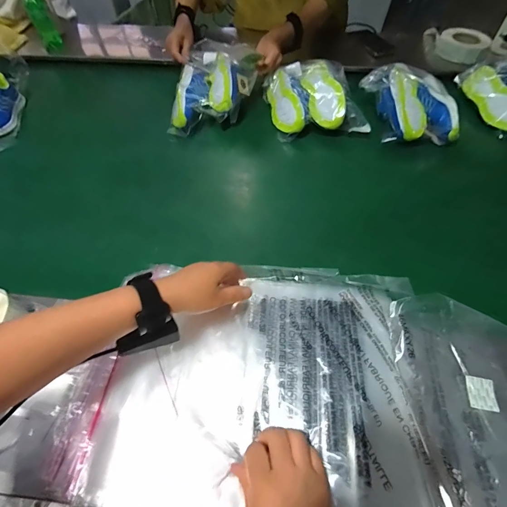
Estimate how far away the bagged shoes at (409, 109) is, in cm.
75.7
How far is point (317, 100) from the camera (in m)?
0.732
